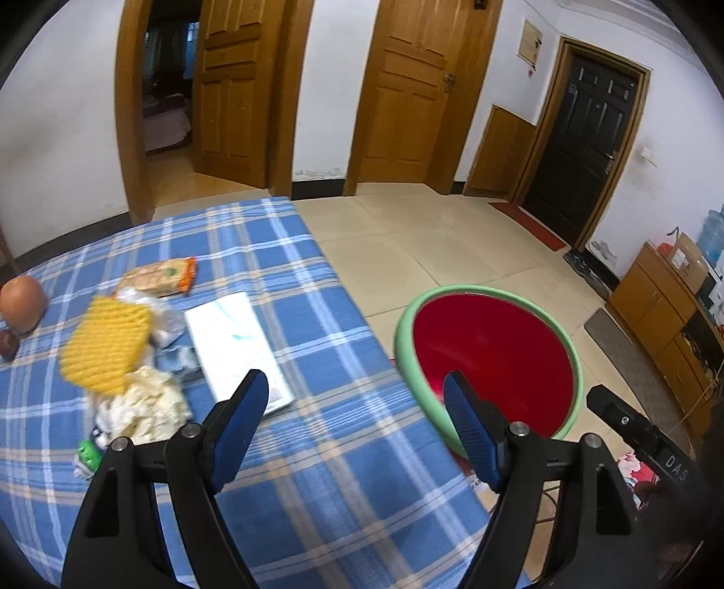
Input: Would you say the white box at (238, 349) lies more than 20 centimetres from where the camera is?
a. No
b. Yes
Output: a
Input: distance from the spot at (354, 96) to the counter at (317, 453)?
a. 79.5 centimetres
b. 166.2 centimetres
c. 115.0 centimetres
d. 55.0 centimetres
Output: b
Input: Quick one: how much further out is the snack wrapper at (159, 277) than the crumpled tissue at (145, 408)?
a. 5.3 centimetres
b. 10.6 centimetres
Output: b
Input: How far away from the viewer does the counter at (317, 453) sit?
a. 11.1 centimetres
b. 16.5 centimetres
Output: b
